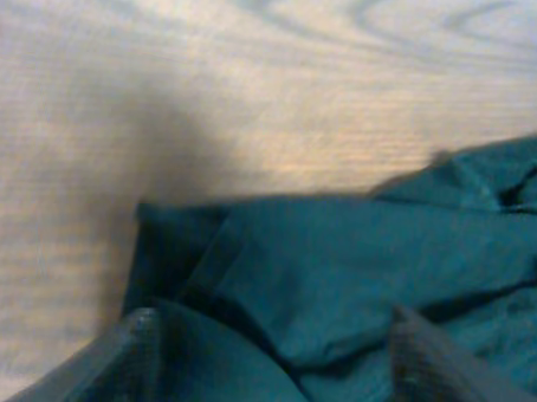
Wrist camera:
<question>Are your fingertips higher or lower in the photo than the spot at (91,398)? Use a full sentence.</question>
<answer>In the photo, the fingertips appear higher than the spot at (91,398).</answer>
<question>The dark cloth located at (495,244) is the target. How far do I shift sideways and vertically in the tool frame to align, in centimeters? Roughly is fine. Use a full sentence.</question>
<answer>To line the gripper up with the dark cloth located at (495,244) in its own frame, it should move 17 cm right and 8 cm down.</answer>
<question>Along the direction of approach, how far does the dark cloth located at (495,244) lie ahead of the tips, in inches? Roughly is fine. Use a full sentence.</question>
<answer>The forward distance from the fingertips along the tool axis to the dark cloth located at (495,244) is 6 in.</answer>
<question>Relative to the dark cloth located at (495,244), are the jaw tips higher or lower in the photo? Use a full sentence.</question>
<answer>The jaw tips are lower in the photo.</answer>
